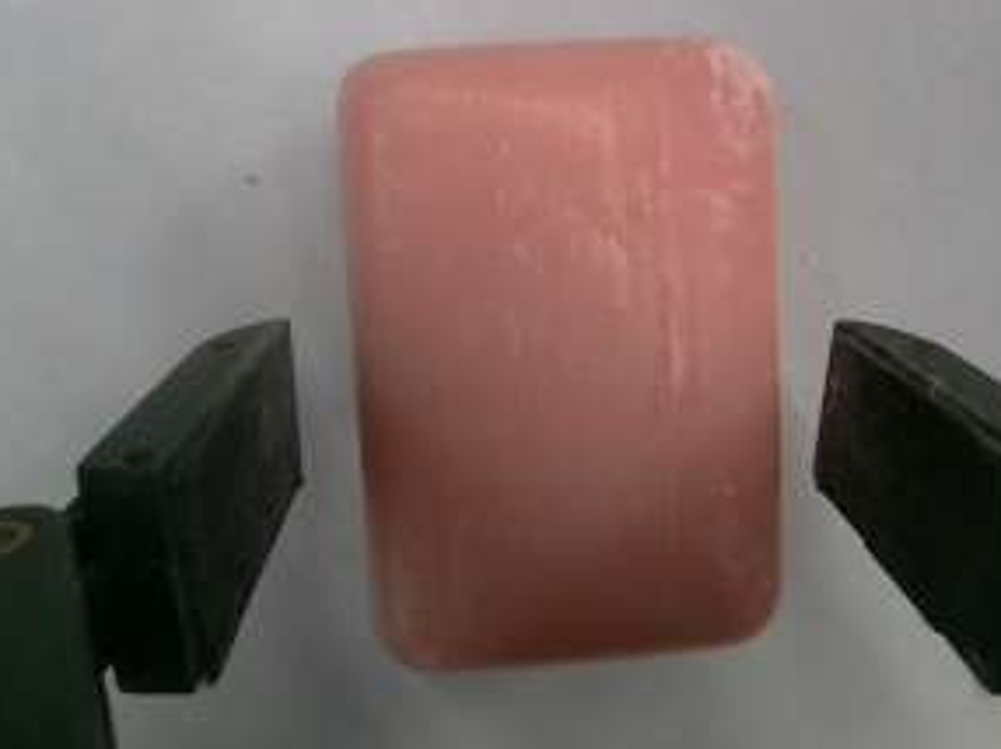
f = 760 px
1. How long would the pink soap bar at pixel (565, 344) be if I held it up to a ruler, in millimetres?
Probably 73 mm.
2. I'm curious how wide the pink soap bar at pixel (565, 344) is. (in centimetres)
Best guess: 5.0 cm.
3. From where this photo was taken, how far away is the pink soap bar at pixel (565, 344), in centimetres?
8.9 cm or so.
